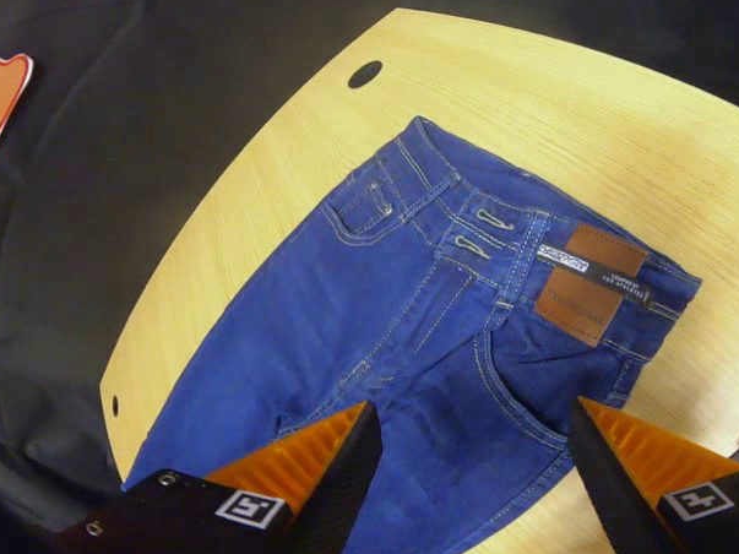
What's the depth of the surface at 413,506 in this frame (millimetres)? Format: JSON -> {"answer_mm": 216}
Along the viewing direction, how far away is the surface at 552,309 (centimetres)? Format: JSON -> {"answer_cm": 18.9}
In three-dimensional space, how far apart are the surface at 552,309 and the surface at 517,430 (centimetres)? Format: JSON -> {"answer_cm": 7.7}
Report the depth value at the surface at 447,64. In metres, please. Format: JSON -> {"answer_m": 0.371}
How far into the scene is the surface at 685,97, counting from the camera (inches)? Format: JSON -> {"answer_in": 7.5}
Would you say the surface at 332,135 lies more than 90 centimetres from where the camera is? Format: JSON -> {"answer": false}
